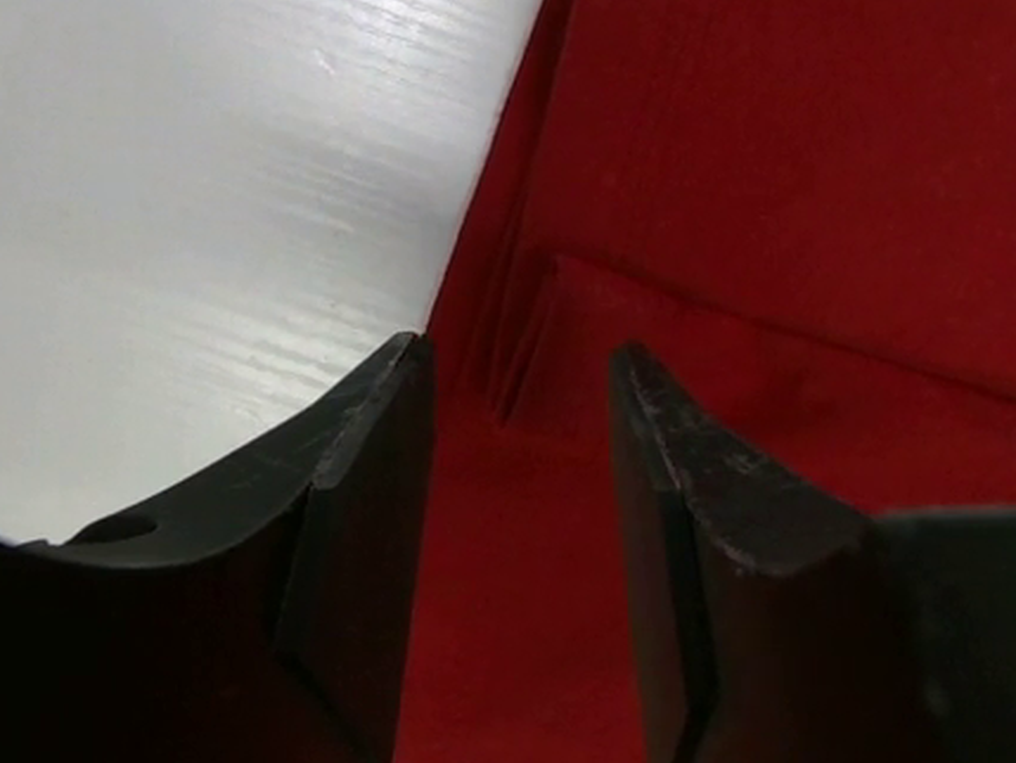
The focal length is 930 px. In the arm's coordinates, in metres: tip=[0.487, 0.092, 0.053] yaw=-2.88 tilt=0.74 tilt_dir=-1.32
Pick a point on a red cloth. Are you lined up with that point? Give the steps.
Red cloth: pixel (939, 181)
Where the gripper would land if lowered vertically: (525, 320)
Error right in the picture ≈ 0.078 m
Error up in the picture ≈ 0.025 m
Picture right, in the arm's axes = (cos(yaw), sin(yaw)) = (cos(-2.88), sin(-2.88)) = (-0.966, -0.259)
Picture up, in the arm's axes = (-sin(yaw), cos(yaw)) = (0.259, -0.966)
Move = error right × picture right + error up × picture up = 0.078 × (-0.966, -0.259) + 0.025 × (0.259, -0.966) = (-0.069, -0.044) m
New position = tip + move = (0.487, 0.092) + (-0.069, -0.044) = (0.418, 0.048) m
Distance to move = √((-0.069)² + (-0.044)²) = 0.082 m
Lined up (within 0.02 m)? 0.082 ≥ 0.02, so no
